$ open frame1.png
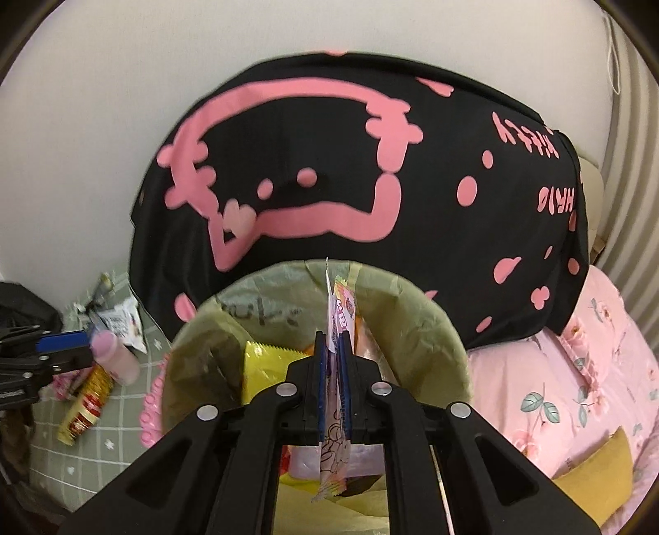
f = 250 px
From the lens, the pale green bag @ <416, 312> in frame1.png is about 17.7cm away.
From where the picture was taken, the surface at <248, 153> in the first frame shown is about 24.3cm away.
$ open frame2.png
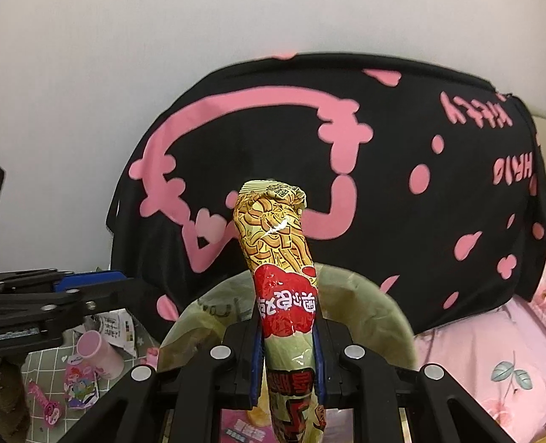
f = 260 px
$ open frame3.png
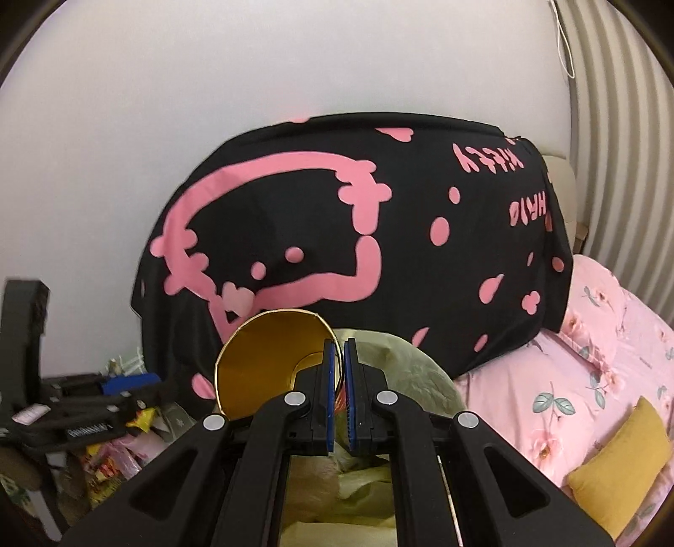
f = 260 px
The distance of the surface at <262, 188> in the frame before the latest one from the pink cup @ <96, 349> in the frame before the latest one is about 33.8cm.
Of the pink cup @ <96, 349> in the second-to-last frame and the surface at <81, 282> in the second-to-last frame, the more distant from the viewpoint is the pink cup @ <96, 349> in the second-to-last frame.
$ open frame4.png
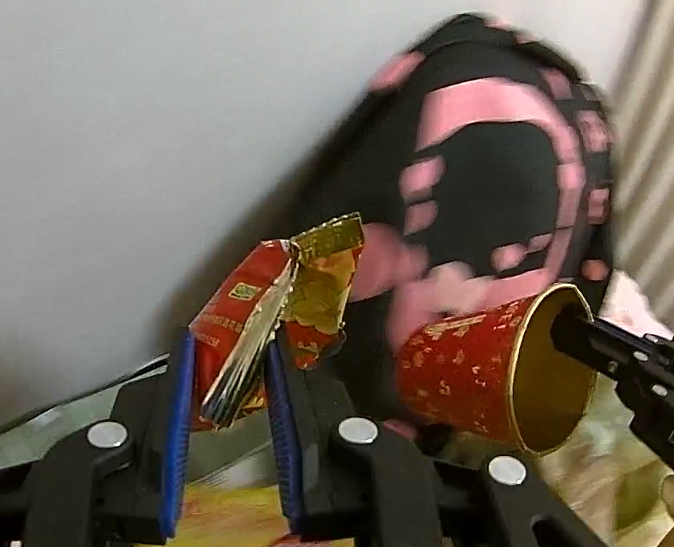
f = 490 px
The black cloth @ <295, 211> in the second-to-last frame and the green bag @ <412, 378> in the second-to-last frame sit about 21.3cm from each other.
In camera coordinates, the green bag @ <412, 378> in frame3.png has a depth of 20.5cm.
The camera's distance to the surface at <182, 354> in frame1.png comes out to 16.8cm.
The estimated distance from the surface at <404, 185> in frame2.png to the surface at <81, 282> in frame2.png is 37.4cm.
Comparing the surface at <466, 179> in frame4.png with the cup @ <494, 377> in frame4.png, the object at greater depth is the surface at <466, 179> in frame4.png.
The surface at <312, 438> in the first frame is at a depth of 6.6cm.
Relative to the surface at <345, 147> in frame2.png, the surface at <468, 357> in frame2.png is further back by 6.4cm.
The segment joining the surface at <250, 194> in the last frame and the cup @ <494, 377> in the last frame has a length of 17.5cm.
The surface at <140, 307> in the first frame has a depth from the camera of 29.4cm.
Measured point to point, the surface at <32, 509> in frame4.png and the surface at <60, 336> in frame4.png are 21.1cm apart.
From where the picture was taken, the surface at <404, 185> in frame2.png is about 32.2cm away.
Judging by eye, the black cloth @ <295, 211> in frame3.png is 28.3cm from the camera.
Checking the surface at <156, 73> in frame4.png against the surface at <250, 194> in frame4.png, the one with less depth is the surface at <156, 73> in frame4.png.
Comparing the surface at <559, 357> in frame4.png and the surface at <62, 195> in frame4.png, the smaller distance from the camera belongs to the surface at <62, 195> in frame4.png.
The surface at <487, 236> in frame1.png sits 34.7cm from the camera.
